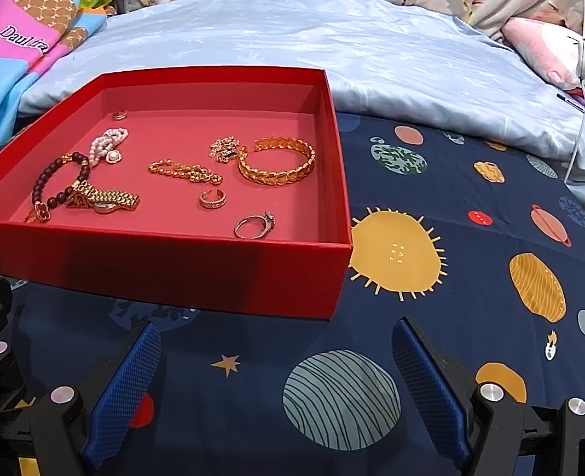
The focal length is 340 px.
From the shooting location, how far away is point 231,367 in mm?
138

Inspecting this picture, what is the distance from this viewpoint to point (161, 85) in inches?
12.08

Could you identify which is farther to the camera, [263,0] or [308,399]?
[263,0]

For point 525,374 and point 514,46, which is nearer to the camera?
point 525,374

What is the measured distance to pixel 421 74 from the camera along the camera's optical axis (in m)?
0.40

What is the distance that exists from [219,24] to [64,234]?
1.967 ft

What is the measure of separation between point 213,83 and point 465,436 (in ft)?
1.11

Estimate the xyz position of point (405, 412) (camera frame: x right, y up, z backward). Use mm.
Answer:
(49, -75, -127)

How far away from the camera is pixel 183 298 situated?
0.15 m

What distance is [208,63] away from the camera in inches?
14.00

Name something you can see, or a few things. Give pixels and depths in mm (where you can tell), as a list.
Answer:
- pink plush (564,59)
- gold watch (104,200): 205 mm
- pale blue quilt (329,37): 504 mm
- gold bangle (277,163)
- dark bead bracelet (54,188)
- silver ring (254,226)

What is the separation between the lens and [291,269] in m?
0.13

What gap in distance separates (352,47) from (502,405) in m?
0.52

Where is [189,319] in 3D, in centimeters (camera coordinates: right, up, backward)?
(-4.9, -3.8, -15.2)

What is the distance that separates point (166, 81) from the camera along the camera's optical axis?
0.30 m

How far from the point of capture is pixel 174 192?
0.23 m

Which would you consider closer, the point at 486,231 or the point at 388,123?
the point at 486,231

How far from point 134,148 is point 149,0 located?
991 mm
